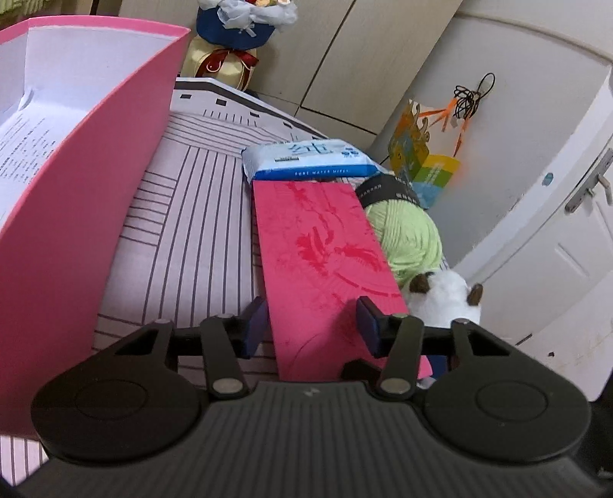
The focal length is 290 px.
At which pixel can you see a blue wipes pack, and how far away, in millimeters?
[307,161], 252 millimeters

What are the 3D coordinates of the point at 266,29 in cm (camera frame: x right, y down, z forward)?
(-10.2, -48.5, 54.0)

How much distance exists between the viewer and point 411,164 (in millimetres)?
702

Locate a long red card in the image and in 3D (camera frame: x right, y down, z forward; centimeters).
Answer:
(322, 261), at (0.8, 1.6, 18.7)

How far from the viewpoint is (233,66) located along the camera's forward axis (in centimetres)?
60.9

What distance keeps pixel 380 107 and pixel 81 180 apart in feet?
3.54

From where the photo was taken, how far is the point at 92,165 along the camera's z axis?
88mm

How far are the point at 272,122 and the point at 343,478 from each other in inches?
16.31

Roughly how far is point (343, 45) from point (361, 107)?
256mm

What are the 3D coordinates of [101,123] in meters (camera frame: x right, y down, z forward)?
(-0.083, -0.045, 0.086)

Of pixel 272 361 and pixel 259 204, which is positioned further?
pixel 259 204

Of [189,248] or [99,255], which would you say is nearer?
[99,255]

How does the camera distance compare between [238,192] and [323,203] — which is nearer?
[323,203]

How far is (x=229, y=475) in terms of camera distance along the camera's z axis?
0.03 m

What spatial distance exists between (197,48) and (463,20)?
0.92 metres

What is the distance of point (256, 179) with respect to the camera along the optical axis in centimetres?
24.1

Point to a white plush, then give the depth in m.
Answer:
[444,303], 0.178 m

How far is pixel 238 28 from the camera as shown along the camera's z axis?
0.50 meters

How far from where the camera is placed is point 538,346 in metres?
1.04

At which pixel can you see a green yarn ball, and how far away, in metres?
(406, 238), 0.219 metres

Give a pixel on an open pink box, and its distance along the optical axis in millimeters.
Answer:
(77,215), 83 millimeters

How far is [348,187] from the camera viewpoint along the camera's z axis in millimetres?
249
